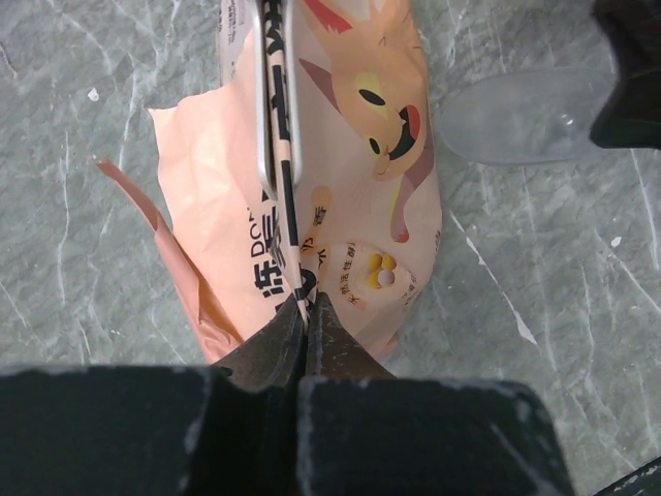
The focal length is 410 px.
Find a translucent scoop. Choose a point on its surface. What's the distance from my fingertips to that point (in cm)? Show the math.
Where the fingertips would meet: pixel (313, 298), depth ≈ 14.9 cm
Translucent scoop: pixel (522, 118), depth ≈ 28.5 cm
Forward = object depth - fingertip depth = 28.5 - 14.9 = 13.6 cm
Right of the fingertips ≈ 14.3 cm
Down from the fingertips ≈ -11.2 cm
Total distance = √(forward² + right² + down²) = √(13.6² + 14.3² + (-11.2)²) = 22.7 cm
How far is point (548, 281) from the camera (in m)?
0.277
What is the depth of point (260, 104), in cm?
11.9
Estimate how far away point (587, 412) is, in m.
0.271
